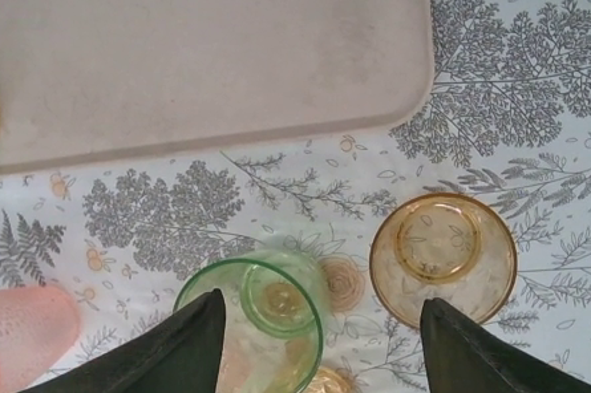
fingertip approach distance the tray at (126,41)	24.3 centimeters.
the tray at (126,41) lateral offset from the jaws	Left: 13.4 centimeters.
